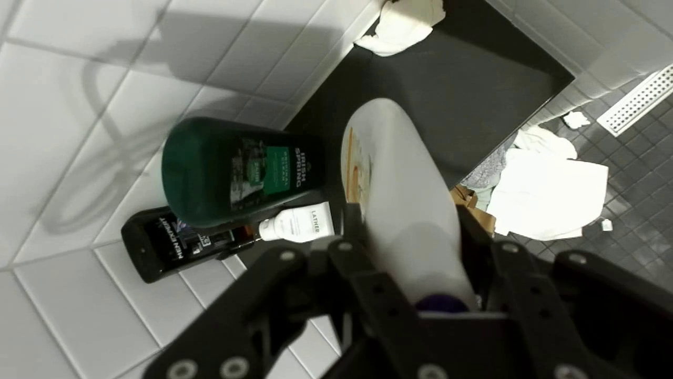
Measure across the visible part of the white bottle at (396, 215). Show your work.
True size ≈ 3.7 cm
Opposite edges: (366, 228), (449, 193)
Apparent size = sqrt((449 - 366)^2 + (228 - 193)^2) = 90 px
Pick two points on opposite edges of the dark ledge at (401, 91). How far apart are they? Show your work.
True size ≈ 19.4 cm
Opposite edges: (363, 48), (472, 170)
Apparent size = sqrt((472 - 363)^2 + (170 - 48)^2) = 164 px
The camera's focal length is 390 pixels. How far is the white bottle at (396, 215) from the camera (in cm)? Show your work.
Depth = focal length * true size / apparent size = 390 * 3.7 / 90 = 16.0 cm
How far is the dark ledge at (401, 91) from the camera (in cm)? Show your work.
Depth = focal length * true size / apparent size = 390 * 19.4 / 164 = 46.1 cm
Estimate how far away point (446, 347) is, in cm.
8.3
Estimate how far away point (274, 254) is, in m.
0.12
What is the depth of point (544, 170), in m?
1.21
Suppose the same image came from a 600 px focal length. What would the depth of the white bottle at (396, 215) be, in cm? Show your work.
Depth = focal length * true size / apparent size = 600 * 3.7 / 90 = 24.7 cm
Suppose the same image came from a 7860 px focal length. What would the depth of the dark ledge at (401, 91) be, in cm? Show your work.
Depth = focal length * true size / apparent size = 7860 * 19.4 / 164 = 929.8 cm
